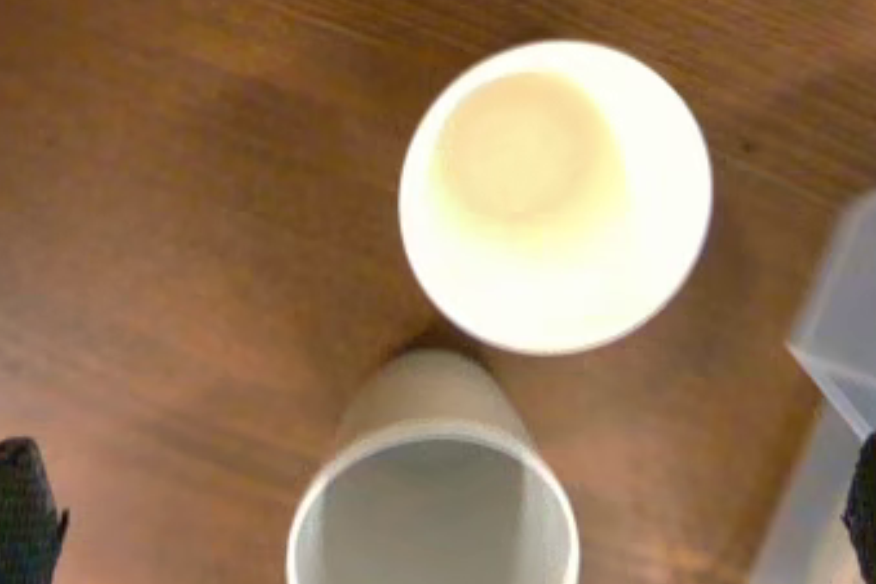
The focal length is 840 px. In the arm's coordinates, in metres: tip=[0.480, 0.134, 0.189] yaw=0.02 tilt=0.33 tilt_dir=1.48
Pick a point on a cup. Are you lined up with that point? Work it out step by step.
Cup: at (435, 543)
Where the gripper would land: (441, 249)
Error right in the image ≈ -0.001 m
Error up in the image ≈ -0.106 m
Image right, in the arm's axes = (cos(yaw), sin(yaw)) = (cos(0.02), sin(0.02)) = (1.000, 0.020)
Image up, in the arm's axes = (-sin(yaw), cos(yaw)) = (-0.020, 1.000)
Move = error right · image right + error up · image up = -0.001 · (1.000, 0.020) + (-0.106) · (-0.020, 1.000) = (0.001, -0.106) m
New position = tip + move = (0.480, 0.134) + (0.001, -0.106) = (0.481, 0.028) m
Distance to move = √(0.001² + (-0.106)²) = 0.106 m
Lined up (within 0.02 m)? 0.106 ≥ 0.02, so no
